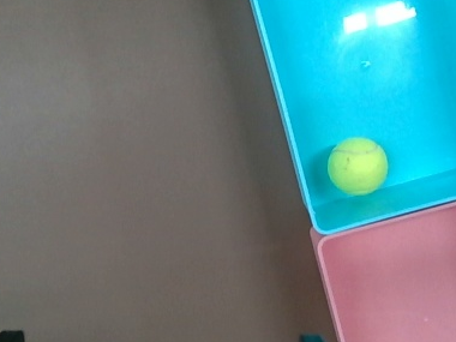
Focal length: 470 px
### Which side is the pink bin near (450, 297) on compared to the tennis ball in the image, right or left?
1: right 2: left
1

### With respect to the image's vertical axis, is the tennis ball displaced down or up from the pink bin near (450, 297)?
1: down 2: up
2

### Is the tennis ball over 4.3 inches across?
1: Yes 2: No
2

